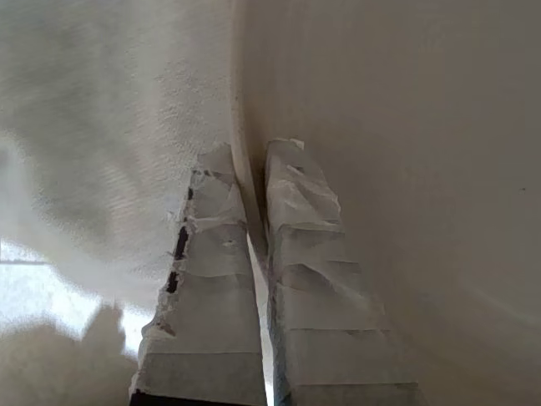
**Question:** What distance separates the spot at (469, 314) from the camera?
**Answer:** 19.9 cm

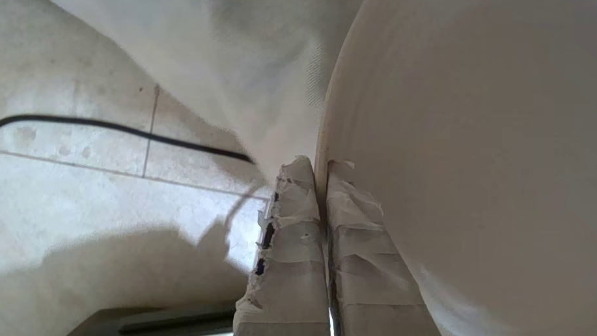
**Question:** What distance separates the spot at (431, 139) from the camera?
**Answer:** 17.5 cm

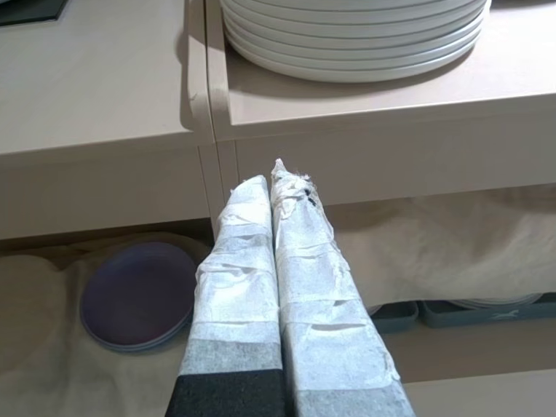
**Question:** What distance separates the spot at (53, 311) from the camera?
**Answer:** 72.5 cm

